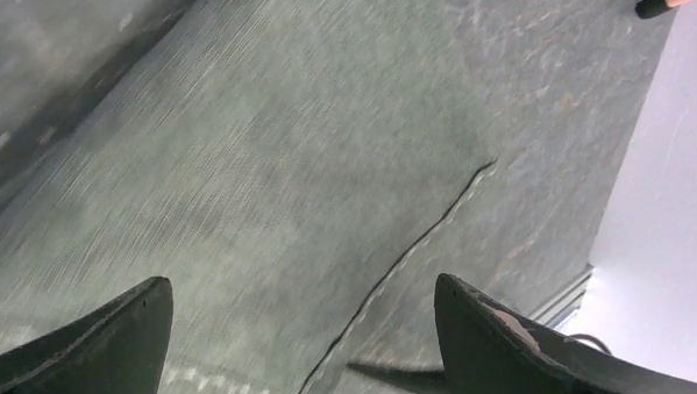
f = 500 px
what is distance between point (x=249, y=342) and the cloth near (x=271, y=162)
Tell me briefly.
Roughly 10.0 centimeters in a straight line.
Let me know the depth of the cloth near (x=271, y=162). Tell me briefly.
Approximately 23.1 centimeters.
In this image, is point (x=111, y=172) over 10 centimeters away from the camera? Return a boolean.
true
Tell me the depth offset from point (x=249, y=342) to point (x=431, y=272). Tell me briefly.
The gap is 12.8 centimeters.
